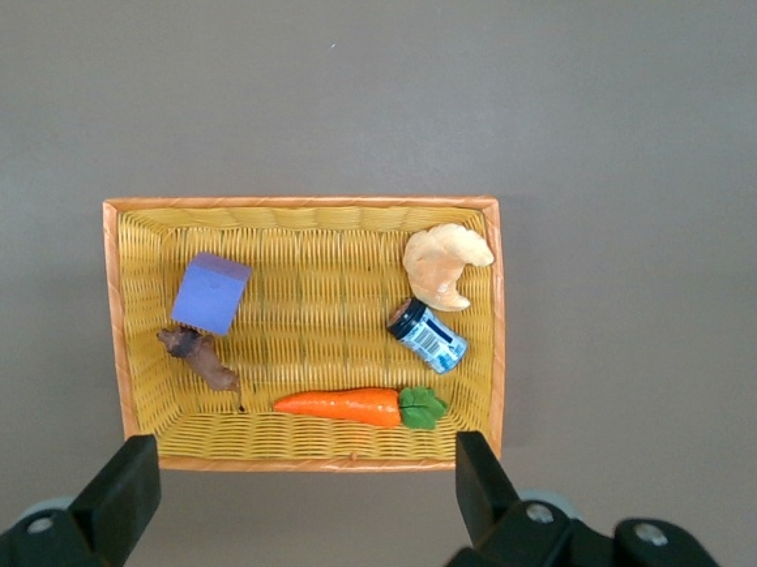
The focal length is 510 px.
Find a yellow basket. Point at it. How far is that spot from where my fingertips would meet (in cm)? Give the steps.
Where the fingertips would meet: pixel (308, 439), depth: about 16.4 cm
Yellow basket: pixel (129, 331), depth: about 51.7 cm
Ahead = object depth - fingertip depth = 51.7 - 16.4 = 35.3 cm
Right of the fingertips: about -20.7 cm
Down from the fingertips: about 1.8 cm
Distance = sqrt(ahead^2 + right^2 + down^2) = sqrt(35.3^2 + (-20.7)^2 + 1.8^2) = 41.0 cm
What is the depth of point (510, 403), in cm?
58.6
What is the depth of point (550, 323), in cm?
57.5
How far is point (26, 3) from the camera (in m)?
0.547
